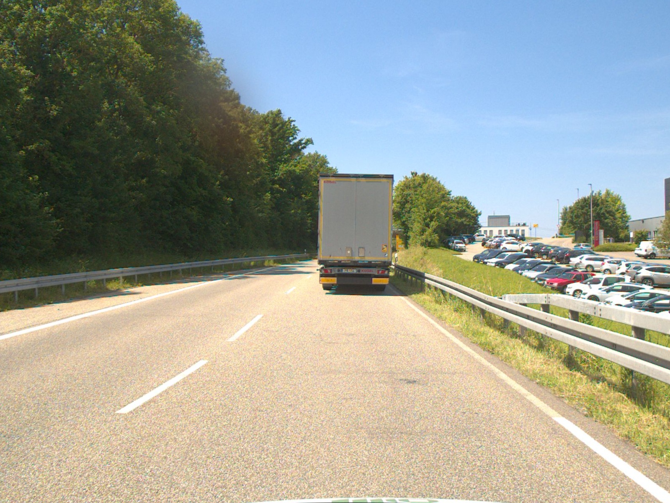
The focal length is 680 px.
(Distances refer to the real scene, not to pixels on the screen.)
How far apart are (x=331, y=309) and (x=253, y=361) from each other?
8.39 meters

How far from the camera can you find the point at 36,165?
101 feet

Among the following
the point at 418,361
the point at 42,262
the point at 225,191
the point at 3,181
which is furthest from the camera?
the point at 225,191

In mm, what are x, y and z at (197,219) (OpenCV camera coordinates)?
(-9877, -2199, 48856)

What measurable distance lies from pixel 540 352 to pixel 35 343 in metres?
7.93

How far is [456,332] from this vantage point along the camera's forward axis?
13.0 m

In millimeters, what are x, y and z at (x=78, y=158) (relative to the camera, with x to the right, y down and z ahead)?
(-11850, -4087, 31522)

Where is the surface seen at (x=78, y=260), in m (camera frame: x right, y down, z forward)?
(-11.84, 0.38, 31.53)

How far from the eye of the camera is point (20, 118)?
95.2ft

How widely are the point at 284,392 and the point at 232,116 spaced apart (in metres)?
60.3

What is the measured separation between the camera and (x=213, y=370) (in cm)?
854

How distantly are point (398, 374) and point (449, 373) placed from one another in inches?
27.4

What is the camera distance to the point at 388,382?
793 cm

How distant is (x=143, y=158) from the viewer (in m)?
38.7

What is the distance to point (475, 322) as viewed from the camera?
46.5 ft

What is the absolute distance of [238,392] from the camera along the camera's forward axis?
23.8 feet

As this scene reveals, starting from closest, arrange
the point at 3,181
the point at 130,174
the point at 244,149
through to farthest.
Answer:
1. the point at 3,181
2. the point at 130,174
3. the point at 244,149

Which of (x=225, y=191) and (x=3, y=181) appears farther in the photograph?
(x=225, y=191)

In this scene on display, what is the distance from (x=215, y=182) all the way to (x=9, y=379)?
45123mm

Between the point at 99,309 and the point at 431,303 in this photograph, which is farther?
the point at 431,303

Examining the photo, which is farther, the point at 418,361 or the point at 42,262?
the point at 42,262

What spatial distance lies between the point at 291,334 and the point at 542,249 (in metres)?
70.3

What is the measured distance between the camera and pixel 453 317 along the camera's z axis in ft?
50.1
